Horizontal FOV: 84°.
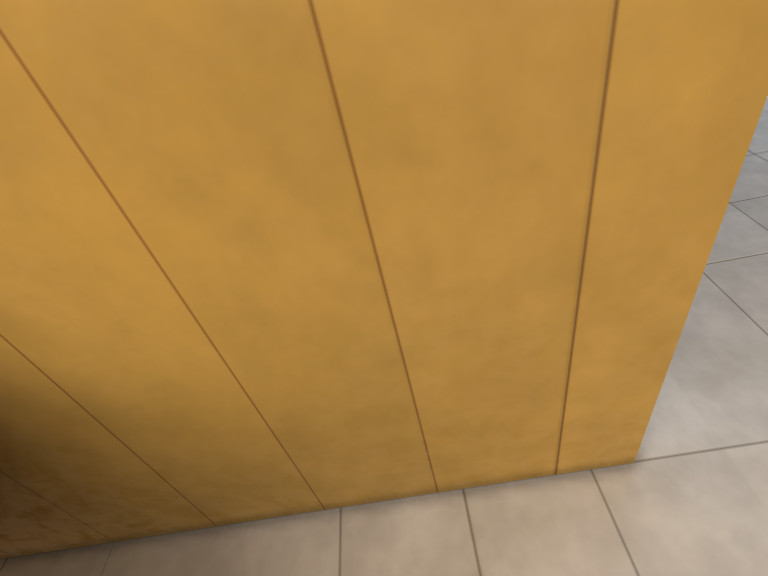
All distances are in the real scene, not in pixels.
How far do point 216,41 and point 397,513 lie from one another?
3.269 feet

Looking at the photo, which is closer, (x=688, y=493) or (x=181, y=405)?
(x=181, y=405)

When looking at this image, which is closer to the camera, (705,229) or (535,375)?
(705,229)

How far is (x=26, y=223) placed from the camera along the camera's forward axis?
1.681 ft

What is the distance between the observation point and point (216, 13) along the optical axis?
0.39 metres

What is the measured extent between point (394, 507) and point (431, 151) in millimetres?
868

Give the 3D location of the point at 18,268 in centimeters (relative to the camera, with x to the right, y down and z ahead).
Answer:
(-47.1, -2.5, 55.2)

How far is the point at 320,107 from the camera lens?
0.45m

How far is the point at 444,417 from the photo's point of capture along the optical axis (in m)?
0.83

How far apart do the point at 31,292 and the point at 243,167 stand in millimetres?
359

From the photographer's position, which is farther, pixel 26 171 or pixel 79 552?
pixel 79 552

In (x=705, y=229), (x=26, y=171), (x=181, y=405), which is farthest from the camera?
(x=181, y=405)

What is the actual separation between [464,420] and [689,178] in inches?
21.59

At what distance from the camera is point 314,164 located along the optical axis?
48.7cm

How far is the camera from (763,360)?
3.678 ft

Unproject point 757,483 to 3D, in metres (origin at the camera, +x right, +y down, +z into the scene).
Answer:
(0.797, 0.417, 0.915)

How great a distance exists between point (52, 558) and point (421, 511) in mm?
955

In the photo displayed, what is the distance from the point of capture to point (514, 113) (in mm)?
464

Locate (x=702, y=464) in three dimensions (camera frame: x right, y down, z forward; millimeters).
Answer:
(716, 397, 963)

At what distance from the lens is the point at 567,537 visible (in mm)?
909

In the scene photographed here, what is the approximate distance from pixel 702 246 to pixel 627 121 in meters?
0.25

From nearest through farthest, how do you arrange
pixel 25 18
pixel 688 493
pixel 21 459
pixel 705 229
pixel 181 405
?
pixel 25 18, pixel 705 229, pixel 181 405, pixel 21 459, pixel 688 493

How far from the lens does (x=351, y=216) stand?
533 millimetres
